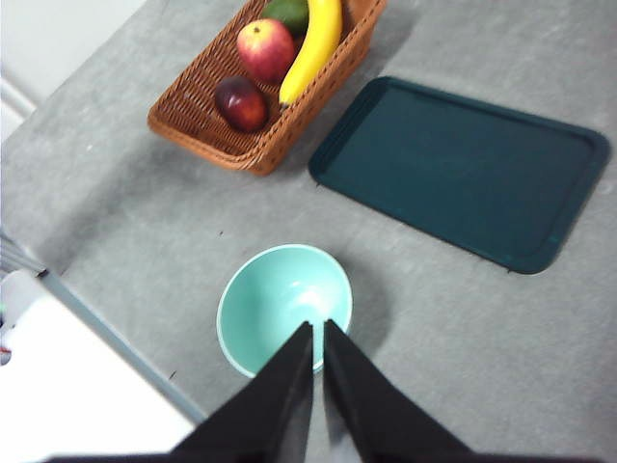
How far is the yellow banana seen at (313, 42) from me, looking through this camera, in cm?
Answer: 51.4 centimetres
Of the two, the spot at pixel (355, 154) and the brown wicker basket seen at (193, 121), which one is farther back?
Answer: the brown wicker basket seen at (193, 121)
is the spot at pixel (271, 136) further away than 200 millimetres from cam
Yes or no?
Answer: yes
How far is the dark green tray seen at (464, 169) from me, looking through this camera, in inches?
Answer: 17.0 inches
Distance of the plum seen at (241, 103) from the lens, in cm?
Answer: 49.9 centimetres
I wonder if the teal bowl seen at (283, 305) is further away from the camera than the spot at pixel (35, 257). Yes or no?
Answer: no
